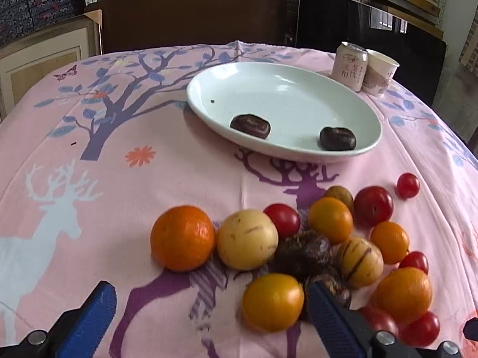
In the real scene, the white paper cup near (382, 67) and the orange fruit near (183, 235) are separated by 0.480 m, point to point.
Side to side, the width of the orange fruit near (183, 235) is about 0.043 m.
From the camera's viewpoint, the farther of the white paper cup near (382, 67) and the orange fruit near (183, 235) is the white paper cup.
